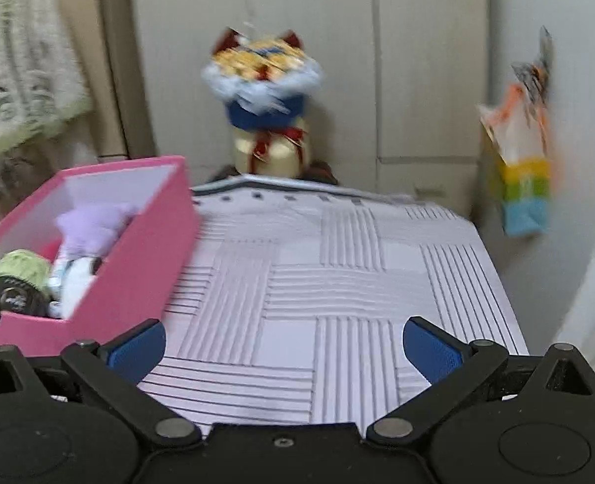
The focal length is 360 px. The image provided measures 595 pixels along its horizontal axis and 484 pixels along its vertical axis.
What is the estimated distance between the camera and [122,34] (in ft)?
3.449

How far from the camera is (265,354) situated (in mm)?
322

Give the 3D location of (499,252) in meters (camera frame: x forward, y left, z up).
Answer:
(0.972, -0.593, -0.031)

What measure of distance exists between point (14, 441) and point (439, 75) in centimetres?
114.5

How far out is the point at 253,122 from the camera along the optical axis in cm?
82.1

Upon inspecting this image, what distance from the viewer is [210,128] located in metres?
1.072

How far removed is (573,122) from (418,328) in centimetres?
70.7

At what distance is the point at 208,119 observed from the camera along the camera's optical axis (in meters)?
1.057

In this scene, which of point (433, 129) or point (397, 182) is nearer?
point (433, 129)

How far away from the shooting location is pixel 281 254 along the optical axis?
0.447 meters

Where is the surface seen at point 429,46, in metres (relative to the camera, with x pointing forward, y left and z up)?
(0.906, -0.383, 0.556)

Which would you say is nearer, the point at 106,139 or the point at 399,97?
the point at 399,97

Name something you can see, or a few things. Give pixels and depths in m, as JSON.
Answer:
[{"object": "bouquet", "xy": [263, 88], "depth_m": 0.741}, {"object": "wardrobe", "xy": [313, 18], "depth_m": 0.887}]

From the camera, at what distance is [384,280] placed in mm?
400

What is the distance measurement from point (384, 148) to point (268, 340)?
2.920 ft

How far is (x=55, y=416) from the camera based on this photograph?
0.169 feet

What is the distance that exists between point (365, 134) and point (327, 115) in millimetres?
128

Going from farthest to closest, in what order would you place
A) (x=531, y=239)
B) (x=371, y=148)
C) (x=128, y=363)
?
(x=371, y=148) > (x=531, y=239) > (x=128, y=363)
